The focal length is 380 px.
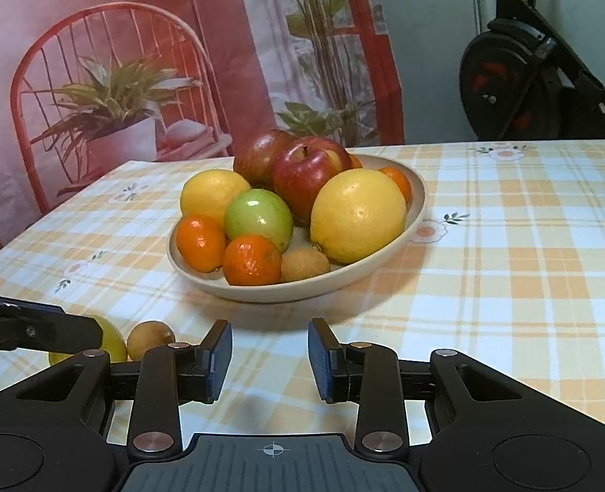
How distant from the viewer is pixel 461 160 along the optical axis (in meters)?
0.355

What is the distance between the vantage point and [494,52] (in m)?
1.050

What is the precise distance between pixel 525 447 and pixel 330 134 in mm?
916

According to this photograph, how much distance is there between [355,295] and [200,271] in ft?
0.352

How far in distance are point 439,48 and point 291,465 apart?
5.177 ft

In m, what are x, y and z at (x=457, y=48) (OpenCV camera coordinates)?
(0.630, -0.771, 1.313)

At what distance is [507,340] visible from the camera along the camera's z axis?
6.61 inches

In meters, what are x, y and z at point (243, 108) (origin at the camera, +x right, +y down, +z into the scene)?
(-0.124, -0.293, 0.789)

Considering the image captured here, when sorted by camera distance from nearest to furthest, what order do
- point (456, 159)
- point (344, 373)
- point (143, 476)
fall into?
point (143, 476), point (344, 373), point (456, 159)

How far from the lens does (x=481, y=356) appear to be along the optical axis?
0.165m

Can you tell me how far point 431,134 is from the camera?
145.5 centimetres

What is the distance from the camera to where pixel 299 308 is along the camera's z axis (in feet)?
0.747

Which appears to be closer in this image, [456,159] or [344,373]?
[344,373]

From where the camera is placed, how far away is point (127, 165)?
2.100 feet

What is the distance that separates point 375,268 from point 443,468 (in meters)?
0.170

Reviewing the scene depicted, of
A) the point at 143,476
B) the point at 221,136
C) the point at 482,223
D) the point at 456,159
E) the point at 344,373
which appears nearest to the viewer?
the point at 143,476

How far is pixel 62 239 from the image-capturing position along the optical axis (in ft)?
1.347

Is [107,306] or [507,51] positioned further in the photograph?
[507,51]

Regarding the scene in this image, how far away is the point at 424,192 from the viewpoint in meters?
0.257

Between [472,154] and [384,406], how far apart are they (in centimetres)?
35.3

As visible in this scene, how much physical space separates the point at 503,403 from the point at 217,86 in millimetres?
791

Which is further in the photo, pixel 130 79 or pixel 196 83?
pixel 196 83

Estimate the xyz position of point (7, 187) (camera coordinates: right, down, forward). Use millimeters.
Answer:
(-552, -108, 571)
